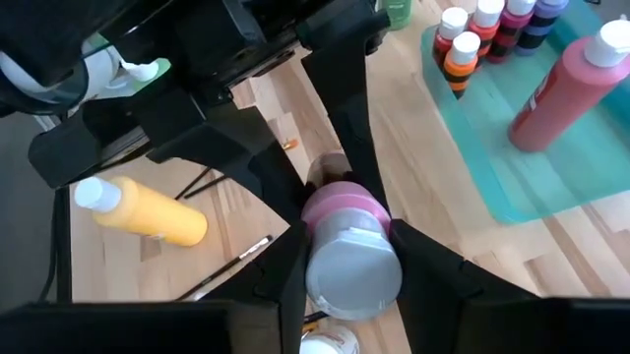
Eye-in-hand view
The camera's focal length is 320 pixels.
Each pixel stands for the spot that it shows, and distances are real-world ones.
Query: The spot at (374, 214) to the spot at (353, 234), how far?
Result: Close to 2.0 cm.
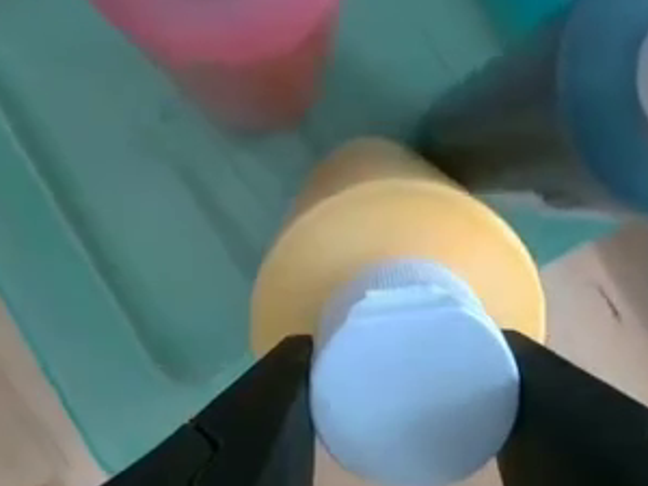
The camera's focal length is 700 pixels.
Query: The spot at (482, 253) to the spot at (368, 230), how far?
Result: Close to 1.8 cm.
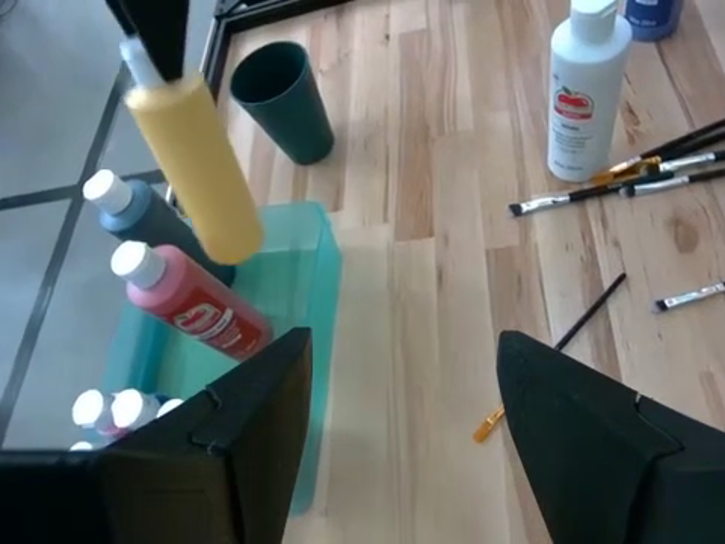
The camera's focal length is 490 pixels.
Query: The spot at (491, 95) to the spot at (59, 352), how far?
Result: Close to 171.1 cm.
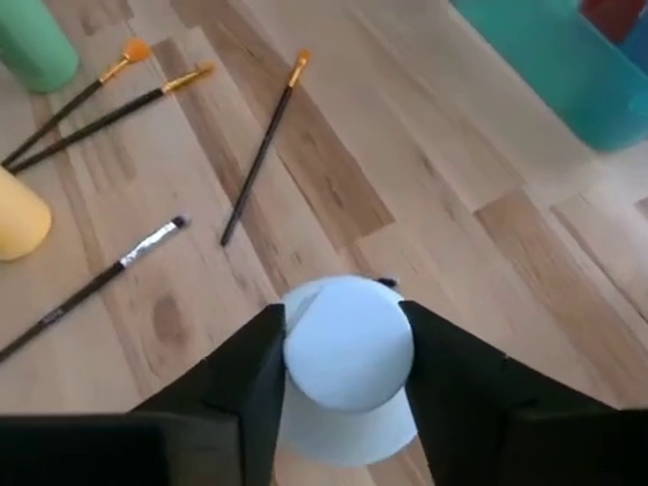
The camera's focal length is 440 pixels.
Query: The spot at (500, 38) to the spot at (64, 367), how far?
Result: Close to 36.7 cm.
